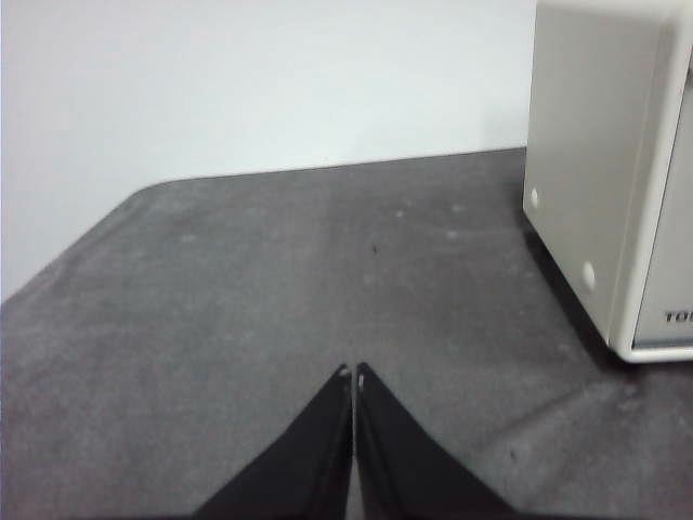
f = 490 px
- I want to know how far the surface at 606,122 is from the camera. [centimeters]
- 25.9 cm.
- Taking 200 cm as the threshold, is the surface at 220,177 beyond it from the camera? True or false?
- false
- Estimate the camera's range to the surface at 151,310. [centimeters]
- The depth is 42.2 cm.
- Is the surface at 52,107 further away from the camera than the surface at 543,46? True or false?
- true
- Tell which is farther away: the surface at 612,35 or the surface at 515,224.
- The surface at 515,224 sits farther back.
